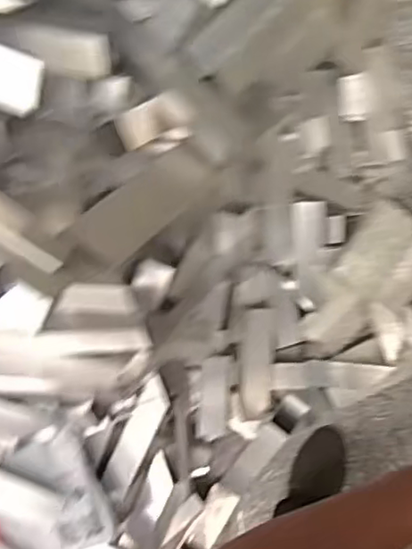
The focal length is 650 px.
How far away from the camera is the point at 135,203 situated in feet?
3.326

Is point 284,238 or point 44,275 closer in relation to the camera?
point 44,275

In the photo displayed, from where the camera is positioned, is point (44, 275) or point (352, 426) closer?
point (44, 275)

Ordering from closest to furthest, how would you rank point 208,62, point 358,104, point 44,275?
1. point 44,275
2. point 208,62
3. point 358,104

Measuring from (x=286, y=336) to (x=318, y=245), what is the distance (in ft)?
0.578

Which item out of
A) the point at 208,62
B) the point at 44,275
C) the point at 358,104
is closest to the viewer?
the point at 44,275

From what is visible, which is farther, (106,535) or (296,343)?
(296,343)

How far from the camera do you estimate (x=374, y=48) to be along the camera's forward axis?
3.669 feet

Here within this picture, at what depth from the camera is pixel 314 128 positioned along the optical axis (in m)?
1.155

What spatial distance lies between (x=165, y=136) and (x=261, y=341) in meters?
0.385

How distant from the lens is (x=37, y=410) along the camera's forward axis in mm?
996

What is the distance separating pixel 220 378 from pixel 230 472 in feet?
0.714

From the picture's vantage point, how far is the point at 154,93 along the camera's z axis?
1014 millimetres

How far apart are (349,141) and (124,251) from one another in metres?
0.445

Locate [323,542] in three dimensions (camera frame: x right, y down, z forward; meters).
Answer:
(0.073, 0.167, 0.382)

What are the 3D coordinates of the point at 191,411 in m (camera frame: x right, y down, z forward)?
(-0.025, 0.252, 1.160)

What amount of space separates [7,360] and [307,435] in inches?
23.06

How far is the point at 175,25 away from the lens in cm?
108.0

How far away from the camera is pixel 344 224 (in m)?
1.184

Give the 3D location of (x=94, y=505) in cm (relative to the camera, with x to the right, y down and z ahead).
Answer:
(-18.1, 37.8, 103.4)

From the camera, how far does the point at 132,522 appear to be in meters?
1.146

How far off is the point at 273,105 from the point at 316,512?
812 mm

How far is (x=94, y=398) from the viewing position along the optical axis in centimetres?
98.3
